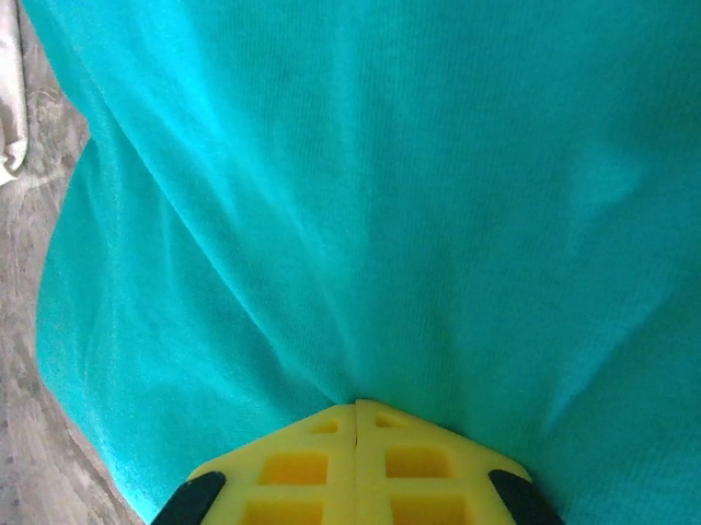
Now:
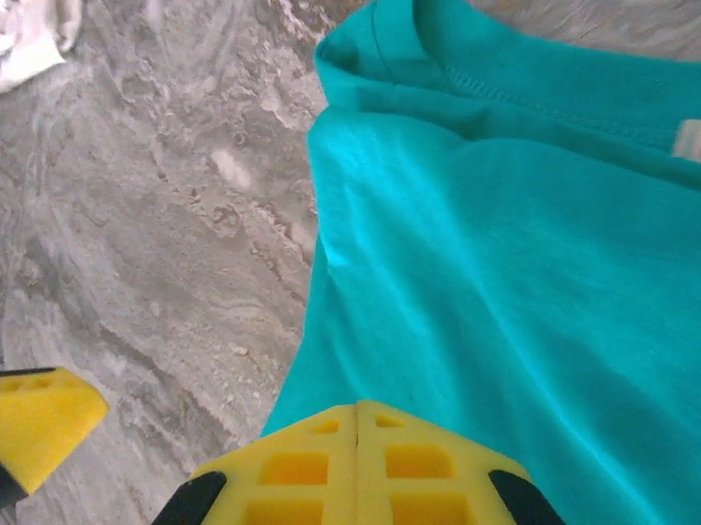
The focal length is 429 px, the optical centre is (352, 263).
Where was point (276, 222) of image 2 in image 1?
hidden
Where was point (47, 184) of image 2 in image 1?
[21, 287]
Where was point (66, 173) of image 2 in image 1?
[33, 280]
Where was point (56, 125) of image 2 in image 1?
[21, 232]
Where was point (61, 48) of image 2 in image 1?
[10, 167]
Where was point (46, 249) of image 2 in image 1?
[26, 347]
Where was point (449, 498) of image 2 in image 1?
on the gripper
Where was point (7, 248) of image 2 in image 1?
[2, 338]
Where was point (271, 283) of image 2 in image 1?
hidden
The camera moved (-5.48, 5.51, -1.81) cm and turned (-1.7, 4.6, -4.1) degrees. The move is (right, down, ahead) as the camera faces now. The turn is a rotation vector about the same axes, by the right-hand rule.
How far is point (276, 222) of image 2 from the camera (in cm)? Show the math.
Match in image 1: hidden, so can't triangulate
Estimated depth ~ 18.9 cm
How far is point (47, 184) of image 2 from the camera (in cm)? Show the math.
Match in image 1: (21, 287)
Lens distortion: small
Without the rotation = (21, 287) rotated by (1.7, -4.6, 4.1) degrees = (-38, 249)
Disparity in x = -38 - 47 = -85 px
Pixels from centre = -38 - 352 = -390 px
Depth = (focal length * move right - pixels from centre * move ahead) / disparity = (429 * (-5.48) - (-390) * (-1.81)) / (-85) = (-2350.92 - 705.9) / (-85) = -3056.82 / (-85) = 36.0 cm
